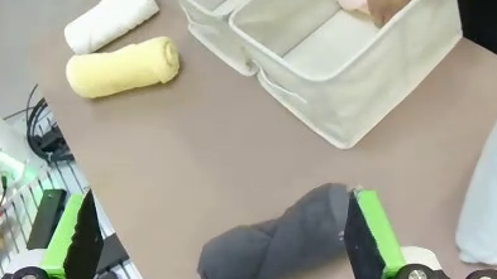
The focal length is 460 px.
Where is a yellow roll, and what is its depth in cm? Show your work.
Location: (101, 73)
Opposite edges: (119, 50), (127, 89)
Apparent span = √((127 − 119)² + (89 − 50)²) = 40 px
True span ≈ 7.5 cm
Distance = focal length × true span / apparent span = 460 × 7.5 / 40 = 86.2 cm
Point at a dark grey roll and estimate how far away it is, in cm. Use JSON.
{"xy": [251, 256], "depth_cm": 49.2}
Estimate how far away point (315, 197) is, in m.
0.510
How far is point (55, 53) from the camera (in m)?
1.076
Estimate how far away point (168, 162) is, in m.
0.728
